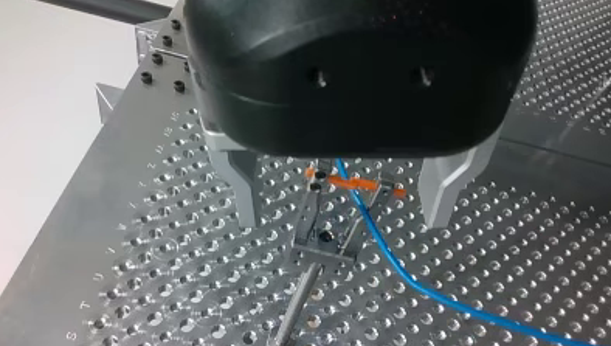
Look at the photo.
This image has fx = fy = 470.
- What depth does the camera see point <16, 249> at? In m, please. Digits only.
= 0.352
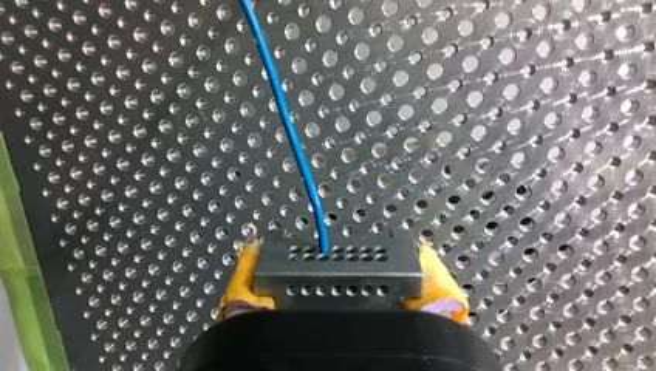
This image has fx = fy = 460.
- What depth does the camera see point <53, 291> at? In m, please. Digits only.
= 0.371
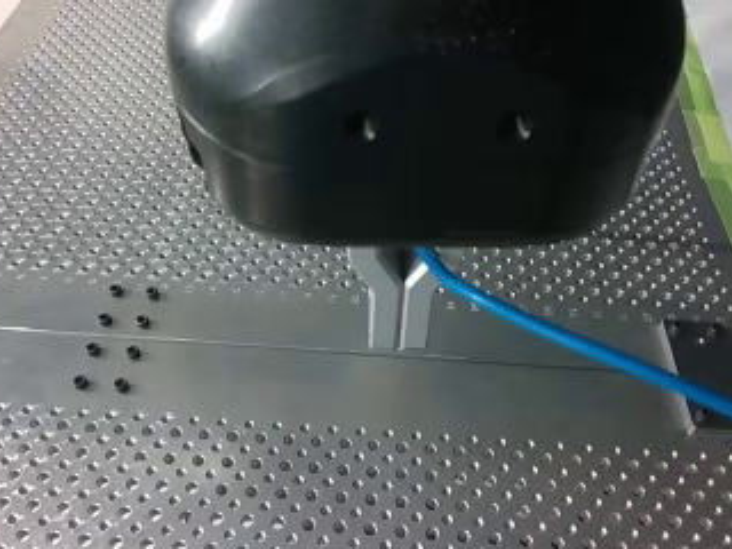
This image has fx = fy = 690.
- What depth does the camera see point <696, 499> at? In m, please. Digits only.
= 0.472
